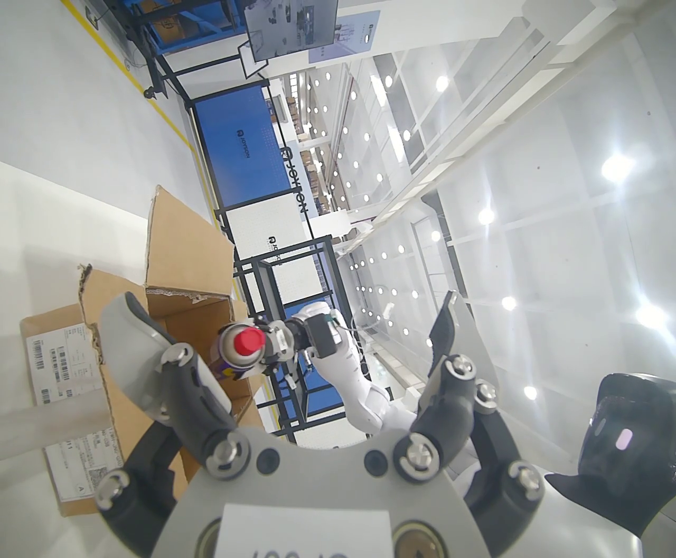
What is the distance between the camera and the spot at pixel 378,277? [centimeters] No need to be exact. About 718cm.
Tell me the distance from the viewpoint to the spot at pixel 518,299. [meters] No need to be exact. I'd estimate 4.47m.
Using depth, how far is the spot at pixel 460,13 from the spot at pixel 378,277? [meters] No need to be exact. Looks like 5.38m.
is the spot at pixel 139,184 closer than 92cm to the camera nope
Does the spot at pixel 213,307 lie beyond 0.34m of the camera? yep
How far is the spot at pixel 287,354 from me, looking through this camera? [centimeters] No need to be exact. The spot at pixel 287,354 sits about 45cm away.
